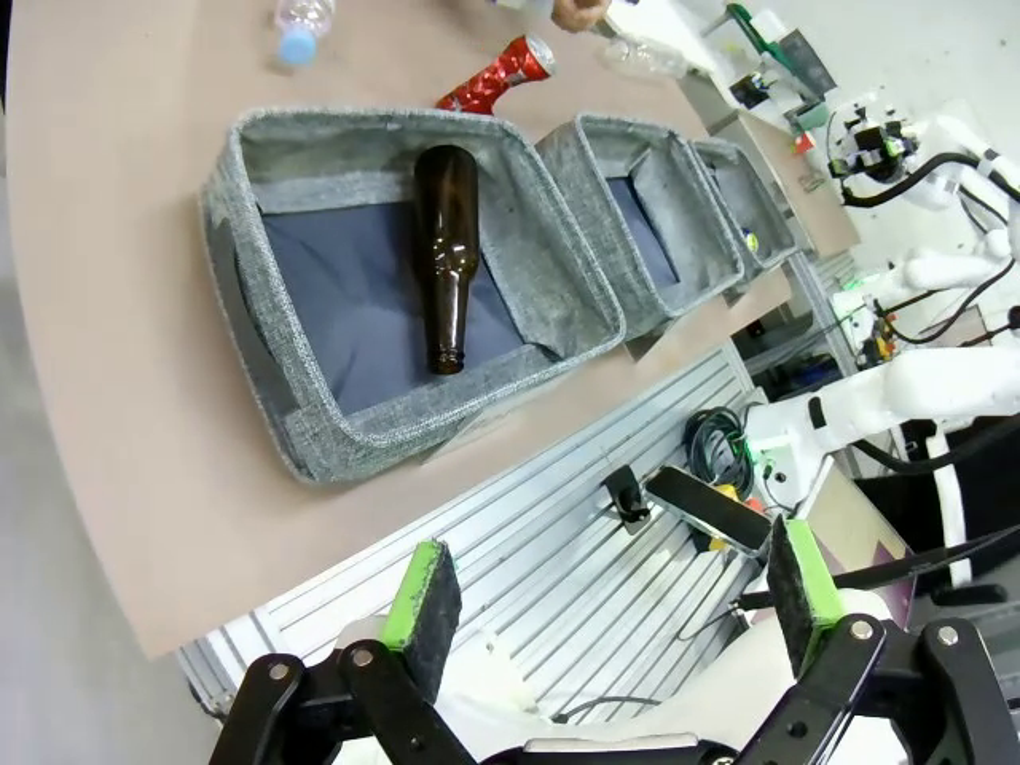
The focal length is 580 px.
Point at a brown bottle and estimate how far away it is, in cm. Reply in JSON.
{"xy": [443, 257], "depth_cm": 41.4}
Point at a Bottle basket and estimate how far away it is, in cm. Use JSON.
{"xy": [273, 305], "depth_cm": 28.7}
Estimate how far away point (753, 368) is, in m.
2.055
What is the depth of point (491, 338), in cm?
47.5
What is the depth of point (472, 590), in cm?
55.0
